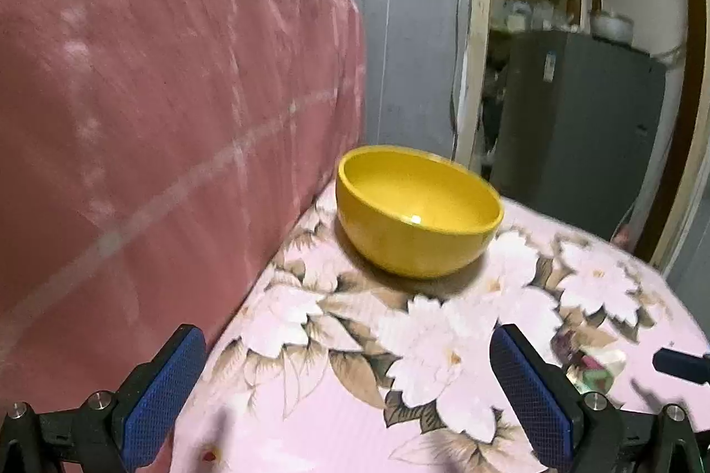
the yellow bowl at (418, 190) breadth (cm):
11.3
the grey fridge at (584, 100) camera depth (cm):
82.1
